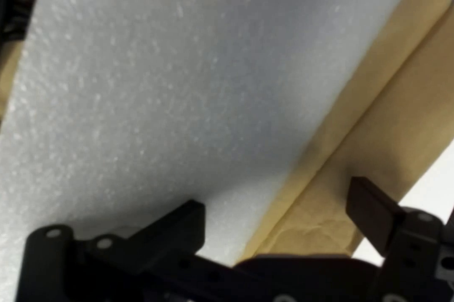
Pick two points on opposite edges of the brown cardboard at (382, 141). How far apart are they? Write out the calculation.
Real size ≈ 4.1 cm
Opposite edges: (357, 121), (423, 174)
Apparent size = √((423 - 357)² + (174 - 121)²) = 85 px
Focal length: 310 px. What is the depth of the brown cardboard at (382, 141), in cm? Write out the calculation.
Depth = focal length · real size / apparent size = 310 · 4.1 / 85 = 15.0 cm
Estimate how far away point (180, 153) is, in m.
0.124
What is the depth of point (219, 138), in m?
0.130
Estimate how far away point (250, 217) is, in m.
0.173
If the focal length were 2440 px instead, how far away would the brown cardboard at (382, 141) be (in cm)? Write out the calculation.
Depth = focal length · real size / apparent size = 2440 · 4.1 / 85 = 117.7 cm
